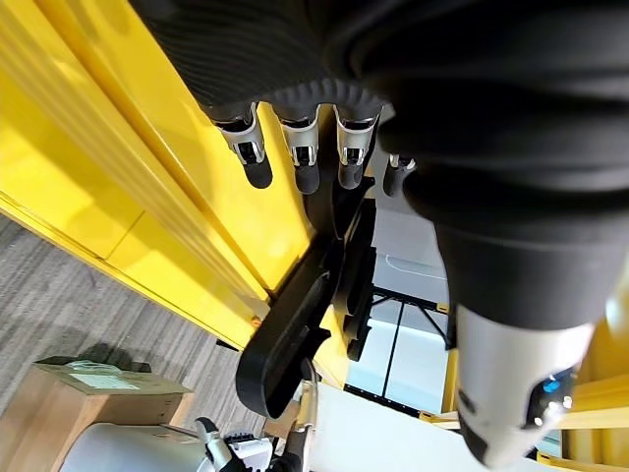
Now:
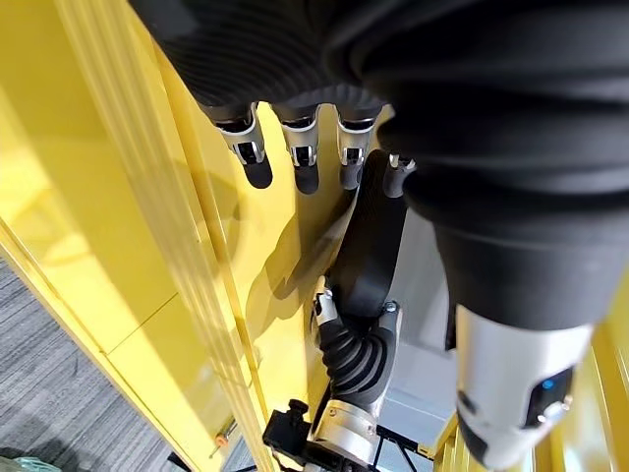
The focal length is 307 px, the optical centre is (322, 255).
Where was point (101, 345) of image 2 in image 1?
[96, 252]
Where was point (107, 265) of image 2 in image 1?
[59, 162]
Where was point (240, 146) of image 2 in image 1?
on the gripper
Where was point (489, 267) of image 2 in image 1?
on the gripper
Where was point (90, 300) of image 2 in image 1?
[57, 204]
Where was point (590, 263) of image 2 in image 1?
on the gripper
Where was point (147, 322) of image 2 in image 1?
[137, 222]
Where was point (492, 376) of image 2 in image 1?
on the gripper
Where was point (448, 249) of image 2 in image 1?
on the gripper
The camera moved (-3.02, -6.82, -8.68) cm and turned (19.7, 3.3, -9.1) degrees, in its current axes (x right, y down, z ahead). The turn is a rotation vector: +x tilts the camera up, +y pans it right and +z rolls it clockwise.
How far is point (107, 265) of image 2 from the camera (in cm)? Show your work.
In image 1: (59, 162)
Lens distortion: small
Corrected for the turn = (59, 162) rotated by (-19.7, -3.3, 9.1) degrees = (55, 227)
Shift in x = 55 − 107 = -52 px
Pixels from centre = 55 − 322 = -267 px
Depth = (focal length × move right − pixels from centre × move ahead) ÷ shift = (307 × (-3.02) − (-267) × (-8.68)) ÷ (-52) = (-927.14 − 2317.56) ÷ (-52) = -3244.7 ÷ (-52) = 62.4 cm
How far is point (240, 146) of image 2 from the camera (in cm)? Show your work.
In image 1: it moves with the camera, so can't triangulate
Depth by eye ≈ 13.5 cm
